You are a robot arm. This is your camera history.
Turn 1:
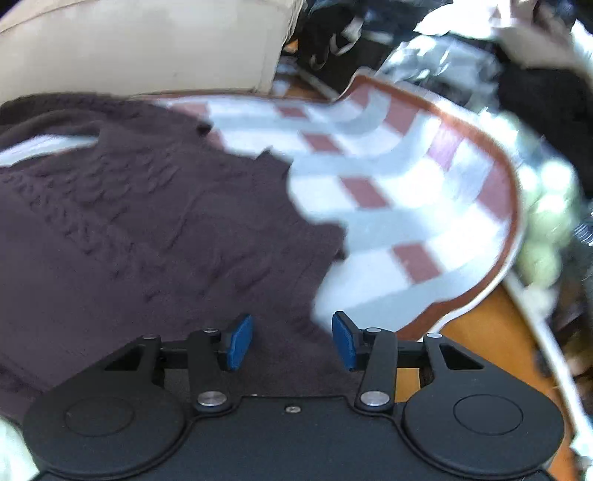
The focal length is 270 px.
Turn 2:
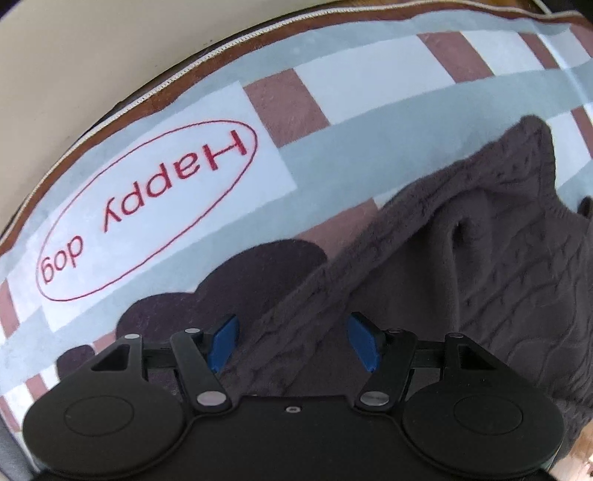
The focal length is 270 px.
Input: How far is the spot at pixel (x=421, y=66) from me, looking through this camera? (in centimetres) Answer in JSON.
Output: {"answer_cm": 19.4}
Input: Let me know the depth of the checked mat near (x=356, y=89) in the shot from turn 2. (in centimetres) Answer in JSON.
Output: {"answer_cm": 19.9}
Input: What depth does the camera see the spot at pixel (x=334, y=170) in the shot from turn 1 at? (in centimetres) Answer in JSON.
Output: {"answer_cm": 38.6}
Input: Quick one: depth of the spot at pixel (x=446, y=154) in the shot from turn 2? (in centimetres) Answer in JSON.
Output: {"answer_cm": 19.3}
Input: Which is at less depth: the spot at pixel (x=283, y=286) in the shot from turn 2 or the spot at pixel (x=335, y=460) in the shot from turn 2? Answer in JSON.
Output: {"answer": "spot at pixel (x=335, y=460) in the shot from turn 2"}
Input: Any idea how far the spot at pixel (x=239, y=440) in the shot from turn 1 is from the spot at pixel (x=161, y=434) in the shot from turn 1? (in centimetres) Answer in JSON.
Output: {"answer_cm": 1.6}
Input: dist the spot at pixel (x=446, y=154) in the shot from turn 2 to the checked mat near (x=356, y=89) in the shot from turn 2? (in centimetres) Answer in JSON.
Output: {"answer_cm": 9.4}
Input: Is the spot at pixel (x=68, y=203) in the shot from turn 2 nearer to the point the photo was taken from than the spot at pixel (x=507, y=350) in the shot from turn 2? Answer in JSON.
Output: {"answer": false}
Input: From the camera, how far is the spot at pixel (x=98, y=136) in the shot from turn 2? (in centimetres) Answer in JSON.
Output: {"answer_cm": 20.2}
